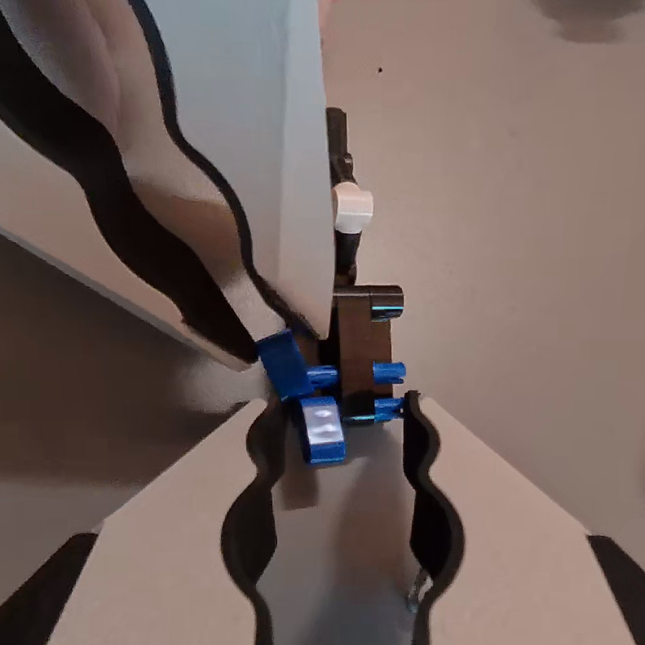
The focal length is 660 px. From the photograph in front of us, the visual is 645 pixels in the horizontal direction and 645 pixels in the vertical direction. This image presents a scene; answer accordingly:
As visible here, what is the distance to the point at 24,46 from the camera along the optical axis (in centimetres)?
11.6

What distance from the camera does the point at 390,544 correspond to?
14.8 centimetres

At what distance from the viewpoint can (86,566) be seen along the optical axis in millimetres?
83

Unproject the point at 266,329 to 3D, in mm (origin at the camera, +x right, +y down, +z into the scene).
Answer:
(-13, 4, 163)

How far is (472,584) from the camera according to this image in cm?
7.8

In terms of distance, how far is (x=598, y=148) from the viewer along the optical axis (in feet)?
0.693

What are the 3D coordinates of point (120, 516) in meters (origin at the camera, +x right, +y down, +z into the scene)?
(-0.029, 0.029, 0.093)

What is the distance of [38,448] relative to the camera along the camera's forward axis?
141mm

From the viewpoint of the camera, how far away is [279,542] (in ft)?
0.469

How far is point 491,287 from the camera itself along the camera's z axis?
184 millimetres

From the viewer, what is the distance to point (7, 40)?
10.6 cm
